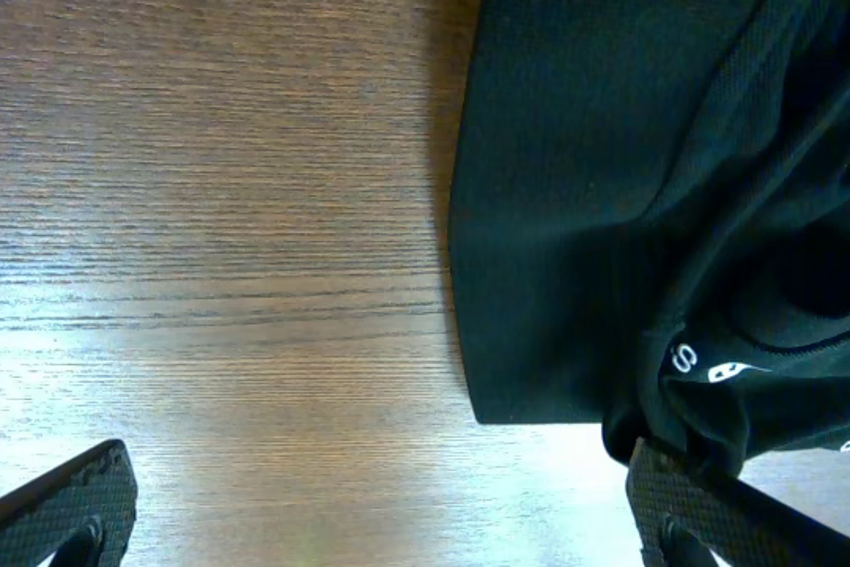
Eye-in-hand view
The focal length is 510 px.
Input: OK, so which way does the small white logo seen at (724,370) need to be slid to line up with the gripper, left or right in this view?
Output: left
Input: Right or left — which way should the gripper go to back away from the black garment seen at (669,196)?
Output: left
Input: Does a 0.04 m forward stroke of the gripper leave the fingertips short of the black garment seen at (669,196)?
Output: yep
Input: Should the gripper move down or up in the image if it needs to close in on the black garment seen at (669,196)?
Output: up
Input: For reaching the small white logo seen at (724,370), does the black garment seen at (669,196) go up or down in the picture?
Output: down
